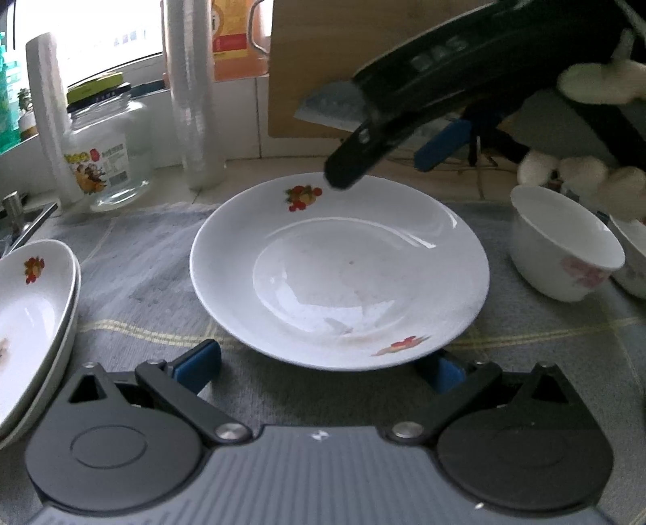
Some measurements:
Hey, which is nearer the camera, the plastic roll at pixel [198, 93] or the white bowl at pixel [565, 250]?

the white bowl

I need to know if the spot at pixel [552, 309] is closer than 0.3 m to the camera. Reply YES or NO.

YES

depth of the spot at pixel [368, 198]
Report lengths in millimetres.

231 mm

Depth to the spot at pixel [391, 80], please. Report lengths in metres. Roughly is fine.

0.08 m

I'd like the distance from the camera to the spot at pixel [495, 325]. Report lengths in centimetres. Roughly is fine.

16 cm

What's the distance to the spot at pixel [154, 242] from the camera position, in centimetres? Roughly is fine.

22 cm

